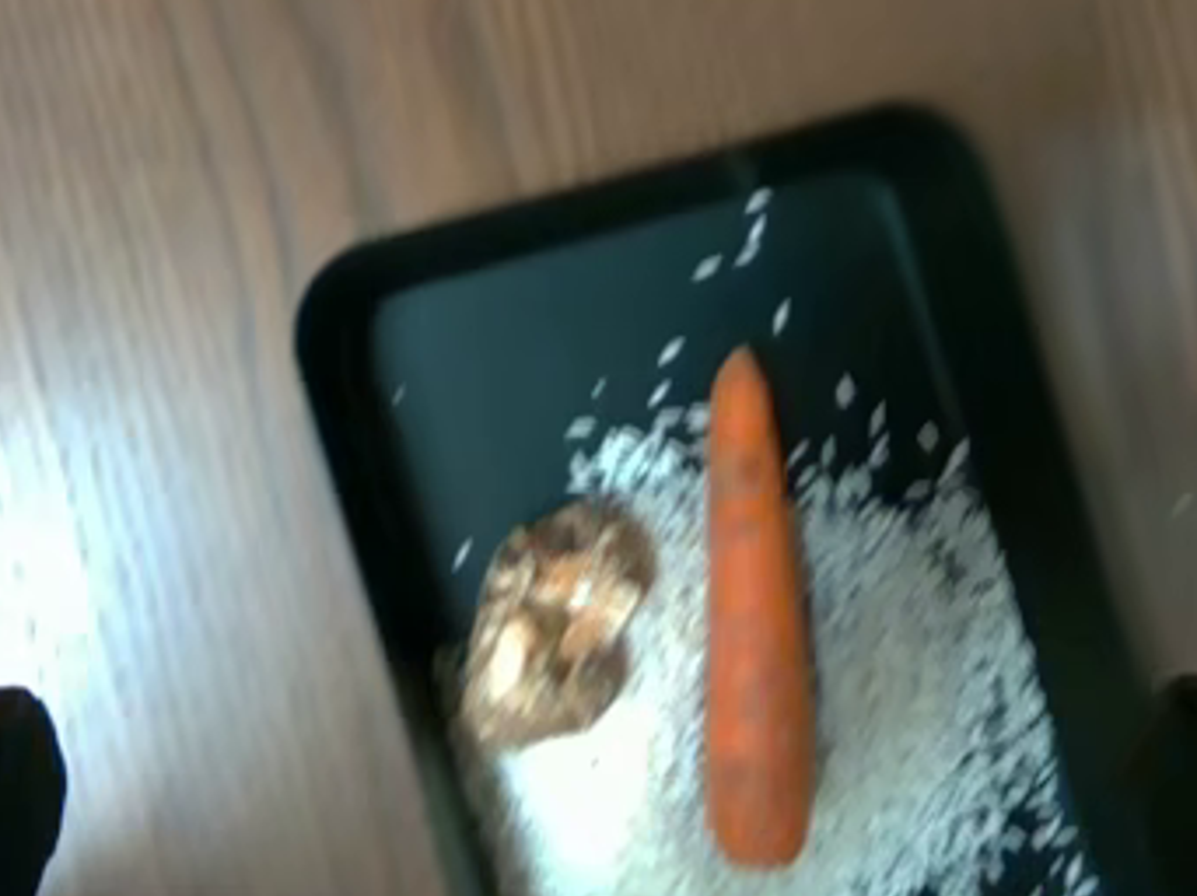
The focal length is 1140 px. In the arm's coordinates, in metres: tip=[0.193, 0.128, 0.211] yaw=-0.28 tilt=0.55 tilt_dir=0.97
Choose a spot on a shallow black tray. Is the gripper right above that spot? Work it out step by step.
Shallow black tray: pixel (477, 316)
Where the gripper would land: (443, 516)
Offset right in the image ≈ 0.008 m
Offset up in the image ≈ 0.054 m
Image right, in the arm's axes = (cos(yaw), sin(yaw)) = (cos(-0.28), sin(-0.28)) = (0.961, -0.276)
Image up, in the arm's axes = (-sin(yaw), cos(yaw)) = (0.276, 0.961)
Move = offset right · image right + offset up · image up = 0.008 · (0.961, -0.276) + 0.054 · (0.276, 0.961) = (0.023, 0.050) m
Goal = tip + move = (0.193, 0.128) + (0.023, 0.050) = (0.216, 0.178) m
Distance to move = √(0.023² + 0.050²) = 0.055 m
Lined up (within 0.02 m)? 0.055 ≥ 0.02, so no
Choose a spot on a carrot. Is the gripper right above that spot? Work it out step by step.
Carrot: pixel (757, 761)
Where the gripper would land: (443, 516)
Offset right in the image ≈ 0.079 m
Offset up in the image ≈ -0.062 m
Image right, in the arm's axes = (cos(yaw), sin(yaw)) = (cos(-0.28), sin(-0.28)) = (0.961, -0.276)
Image up, in the arm's axes = (-sin(yaw), cos(yaw)) = (0.276, 0.961)
Move = offset right · image right + offset up · image up = 0.079 · (0.961, -0.276) + (-0.062) · (0.276, 0.961) = (0.059, -0.081) m
Goal = tip + move = (0.193, 0.128) + (0.059, -0.081) = (0.252, 0.047) m
Distance to move = √(0.059² + (-0.081)²) = 0.100 m
Lined up (within 0.02 m)? 0.100 ≥ 0.02, so no
